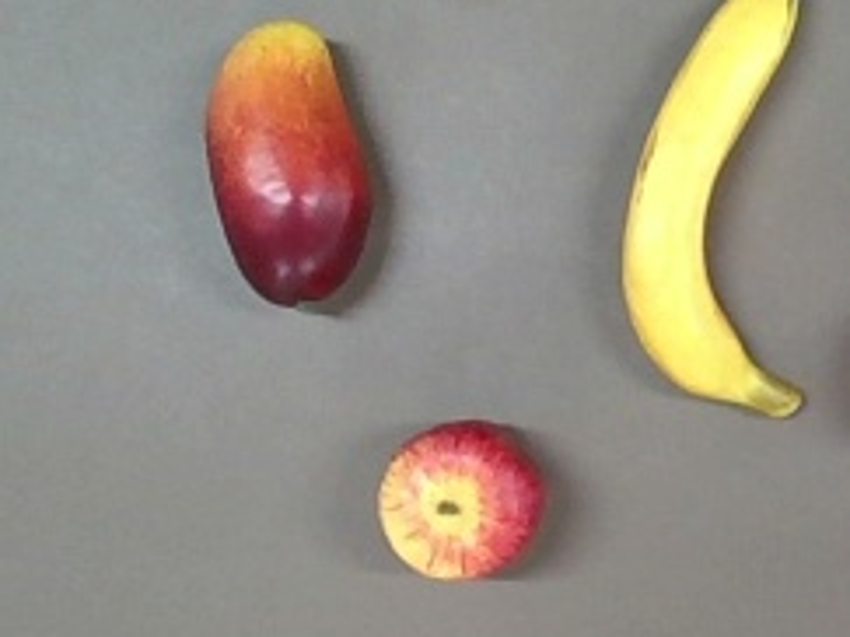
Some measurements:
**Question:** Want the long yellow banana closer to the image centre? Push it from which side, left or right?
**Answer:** right

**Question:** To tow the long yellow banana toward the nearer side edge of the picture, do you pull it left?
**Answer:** no

